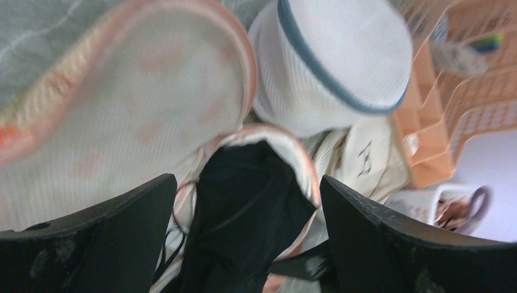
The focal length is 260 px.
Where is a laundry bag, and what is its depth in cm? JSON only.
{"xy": [333, 45], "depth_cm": 23.5}
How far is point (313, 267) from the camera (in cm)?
31.7
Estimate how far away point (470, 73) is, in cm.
39.4
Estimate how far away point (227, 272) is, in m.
0.265
